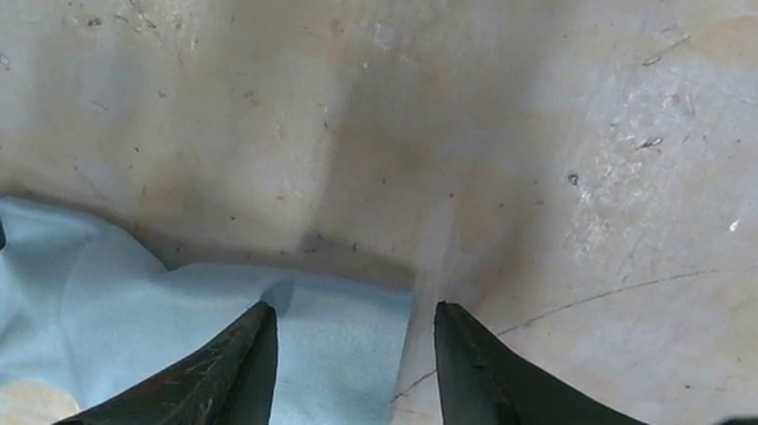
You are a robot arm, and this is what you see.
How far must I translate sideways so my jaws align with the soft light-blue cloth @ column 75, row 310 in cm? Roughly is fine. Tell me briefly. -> Around 7cm to the left.
